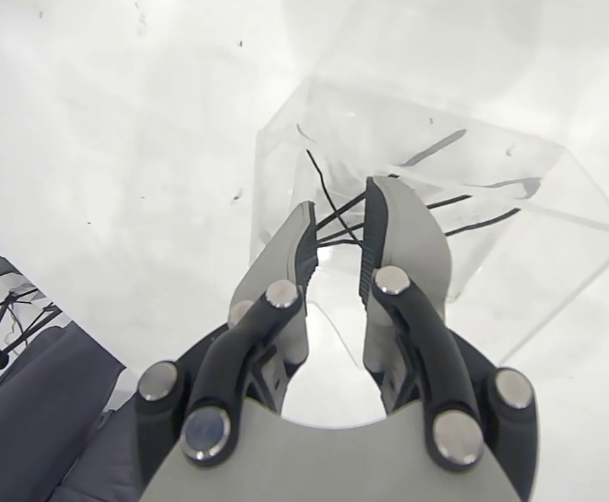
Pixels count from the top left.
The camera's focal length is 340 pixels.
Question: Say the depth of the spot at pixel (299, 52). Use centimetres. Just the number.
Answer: 9.9

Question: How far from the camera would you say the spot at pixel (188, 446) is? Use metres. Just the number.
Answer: 0.060

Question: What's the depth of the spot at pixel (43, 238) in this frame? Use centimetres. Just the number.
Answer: 20.7

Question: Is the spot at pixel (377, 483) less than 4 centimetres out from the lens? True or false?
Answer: False

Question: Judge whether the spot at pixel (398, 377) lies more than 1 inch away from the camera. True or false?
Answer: True

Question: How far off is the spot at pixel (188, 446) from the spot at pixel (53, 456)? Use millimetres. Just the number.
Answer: 802

